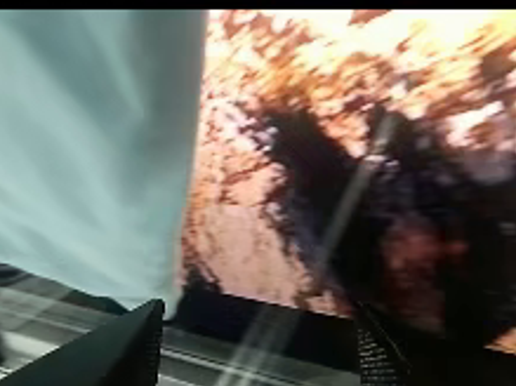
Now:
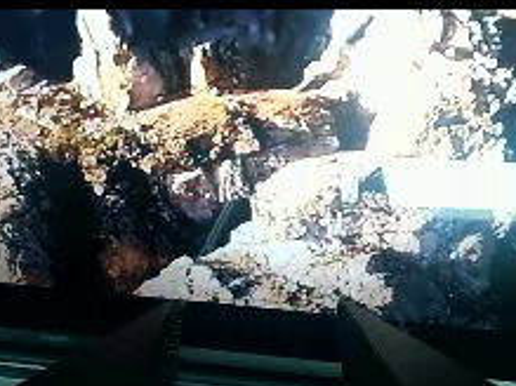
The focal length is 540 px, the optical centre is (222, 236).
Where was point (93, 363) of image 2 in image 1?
on the gripper
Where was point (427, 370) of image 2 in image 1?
on the gripper
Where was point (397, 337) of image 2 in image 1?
on the gripper
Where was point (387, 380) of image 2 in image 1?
on the gripper
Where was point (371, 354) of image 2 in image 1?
on the gripper
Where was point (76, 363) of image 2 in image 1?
on the gripper
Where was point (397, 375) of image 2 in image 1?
on the gripper
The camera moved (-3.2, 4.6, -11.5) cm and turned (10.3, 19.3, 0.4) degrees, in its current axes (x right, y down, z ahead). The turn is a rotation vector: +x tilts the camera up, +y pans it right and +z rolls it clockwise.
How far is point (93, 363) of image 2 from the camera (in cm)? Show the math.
In image 1: it moves with the camera, so can't triangulate
Depth ≈ 11.9 cm
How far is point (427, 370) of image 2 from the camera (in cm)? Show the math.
In image 1: it moves with the camera, so can't triangulate
Depth ≈ 11.5 cm
